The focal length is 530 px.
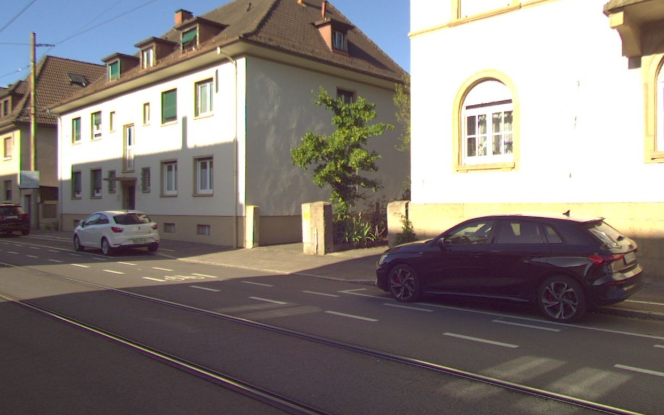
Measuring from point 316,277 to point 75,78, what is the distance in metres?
38.0

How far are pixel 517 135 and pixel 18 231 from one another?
2682 centimetres

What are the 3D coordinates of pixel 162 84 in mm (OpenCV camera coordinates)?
(-7143, -5091, 23290)

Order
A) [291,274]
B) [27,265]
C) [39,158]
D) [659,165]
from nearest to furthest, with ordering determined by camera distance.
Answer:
[659,165]
[291,274]
[27,265]
[39,158]

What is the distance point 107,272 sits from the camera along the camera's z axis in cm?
1409

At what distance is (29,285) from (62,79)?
119 feet

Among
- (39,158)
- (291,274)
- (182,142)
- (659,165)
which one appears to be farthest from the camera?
(39,158)

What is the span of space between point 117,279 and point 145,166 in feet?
41.8

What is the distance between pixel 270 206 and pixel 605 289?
561 inches

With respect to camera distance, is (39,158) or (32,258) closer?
(32,258)

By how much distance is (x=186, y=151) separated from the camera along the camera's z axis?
21.7 metres

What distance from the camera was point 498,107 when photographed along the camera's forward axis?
12314mm

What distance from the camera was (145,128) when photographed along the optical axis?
964 inches

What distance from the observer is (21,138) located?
37.8 metres

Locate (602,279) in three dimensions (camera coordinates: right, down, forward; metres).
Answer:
(3.49, 0.92, 6.61)

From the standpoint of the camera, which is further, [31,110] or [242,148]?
[31,110]

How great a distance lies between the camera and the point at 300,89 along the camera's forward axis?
67.4ft

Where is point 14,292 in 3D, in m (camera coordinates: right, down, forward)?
(-5.77, 1.50, 10.41)

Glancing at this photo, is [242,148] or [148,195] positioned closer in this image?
[242,148]

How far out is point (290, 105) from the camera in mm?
20201

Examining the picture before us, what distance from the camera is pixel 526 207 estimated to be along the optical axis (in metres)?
11.1

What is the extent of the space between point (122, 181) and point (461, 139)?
734 inches

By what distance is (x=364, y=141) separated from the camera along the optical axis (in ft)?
52.7
